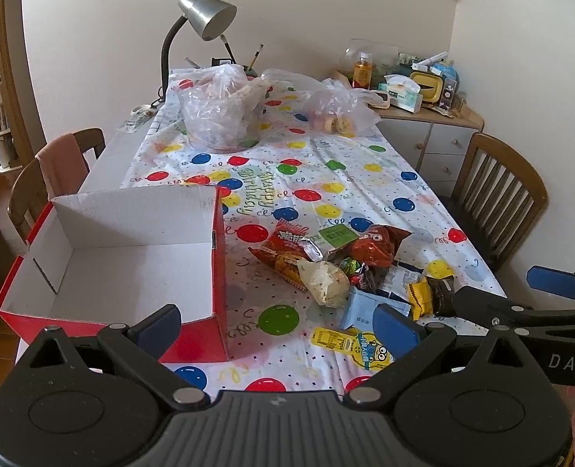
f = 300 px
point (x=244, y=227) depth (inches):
20
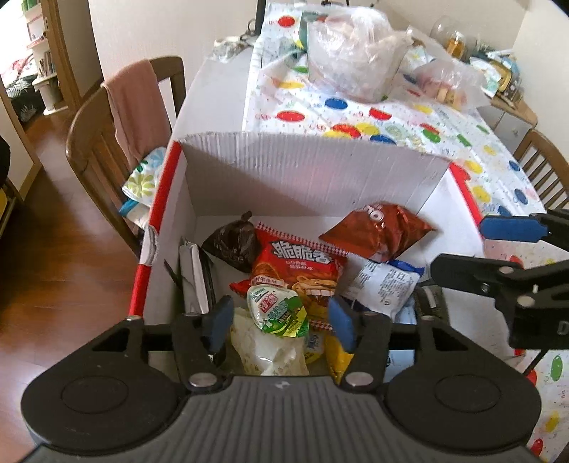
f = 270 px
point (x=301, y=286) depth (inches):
8
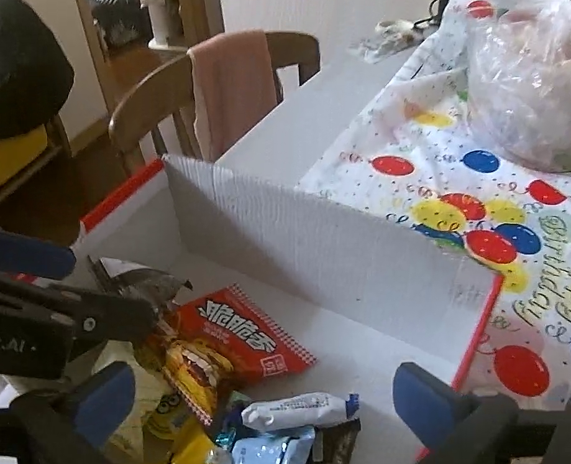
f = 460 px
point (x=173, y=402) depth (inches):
12
